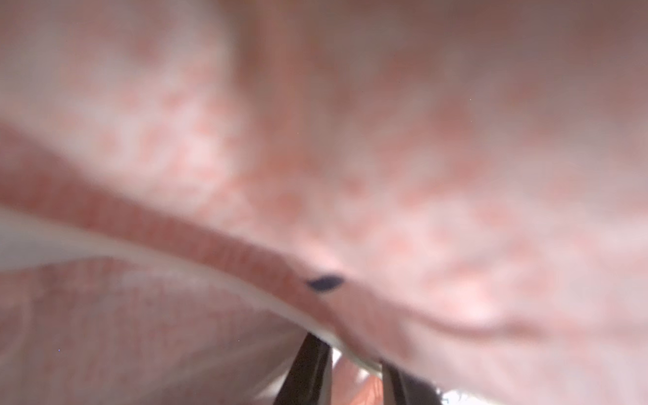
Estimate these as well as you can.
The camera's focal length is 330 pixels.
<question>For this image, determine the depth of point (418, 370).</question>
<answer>Looks like 8.6 centimeters.</answer>
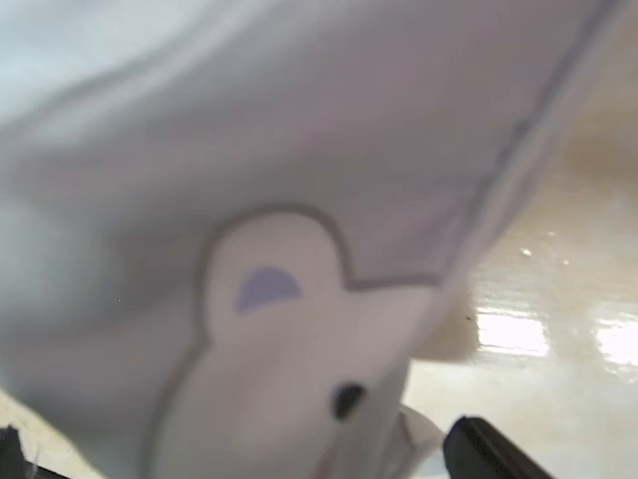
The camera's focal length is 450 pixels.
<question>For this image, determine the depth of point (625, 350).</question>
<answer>Looks like 16.8 centimeters.</answer>
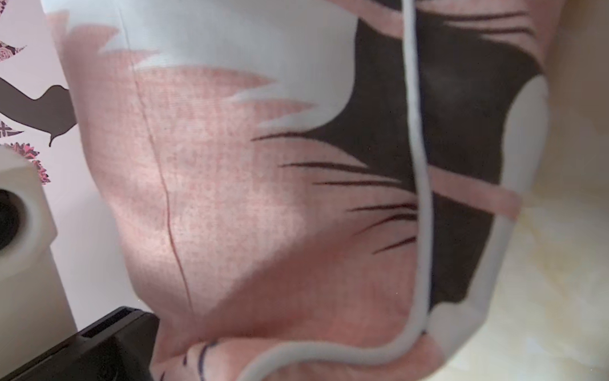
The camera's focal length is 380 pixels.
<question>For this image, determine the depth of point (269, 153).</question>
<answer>Looks like 9.0 centimeters.</answer>
